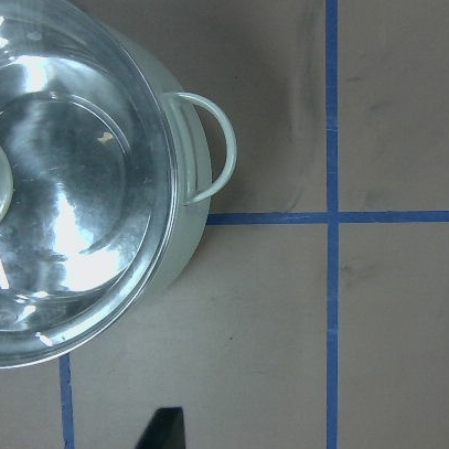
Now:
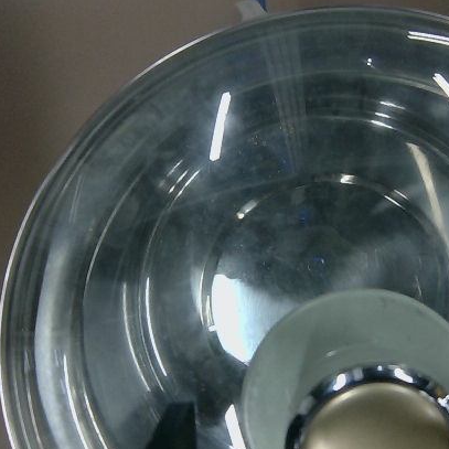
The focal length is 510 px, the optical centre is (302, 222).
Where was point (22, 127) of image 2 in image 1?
out of view
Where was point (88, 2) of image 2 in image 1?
out of view
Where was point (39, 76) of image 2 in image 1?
out of view
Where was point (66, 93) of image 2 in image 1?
out of view
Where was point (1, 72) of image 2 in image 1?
out of view
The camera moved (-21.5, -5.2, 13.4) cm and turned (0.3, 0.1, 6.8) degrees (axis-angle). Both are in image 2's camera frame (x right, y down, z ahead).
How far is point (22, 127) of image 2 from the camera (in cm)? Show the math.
Match in image 1: out of view, so can't triangulate
Depth: about 29.6 cm
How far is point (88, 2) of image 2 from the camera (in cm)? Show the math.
Match in image 1: out of view, so can't triangulate
Depth: about 29.0 cm
